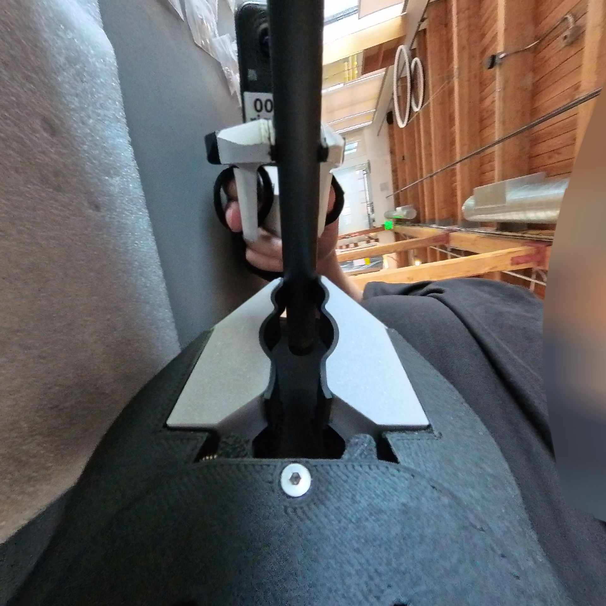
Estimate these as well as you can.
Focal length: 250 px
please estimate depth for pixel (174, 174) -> 15.4 centimetres
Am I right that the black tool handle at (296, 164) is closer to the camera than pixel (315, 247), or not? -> Yes
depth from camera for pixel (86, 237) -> 9.3 centimetres
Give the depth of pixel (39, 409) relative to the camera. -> 7.2 centimetres
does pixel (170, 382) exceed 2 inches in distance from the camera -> Yes
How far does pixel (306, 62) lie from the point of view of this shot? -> 7.7 centimetres
